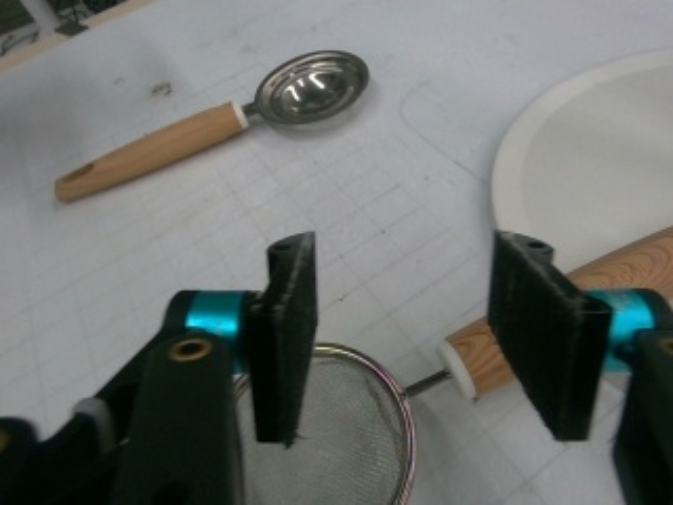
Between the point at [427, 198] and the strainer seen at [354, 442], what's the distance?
11.9 cm
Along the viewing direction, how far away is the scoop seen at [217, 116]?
27.6 cm
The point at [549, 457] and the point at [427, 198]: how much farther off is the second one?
7.9 cm
